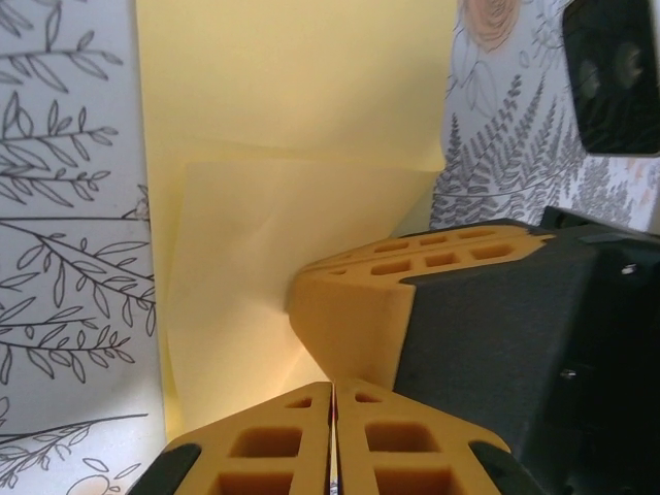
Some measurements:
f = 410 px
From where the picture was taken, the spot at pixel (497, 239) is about 10.4 cm away.
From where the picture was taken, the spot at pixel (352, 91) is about 11.1 cm away.
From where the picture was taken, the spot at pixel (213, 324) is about 10.2 cm away.
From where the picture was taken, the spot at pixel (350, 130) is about 11.4 cm away.
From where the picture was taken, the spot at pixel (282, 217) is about 10.7 cm away.
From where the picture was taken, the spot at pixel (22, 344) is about 7.6 cm away.
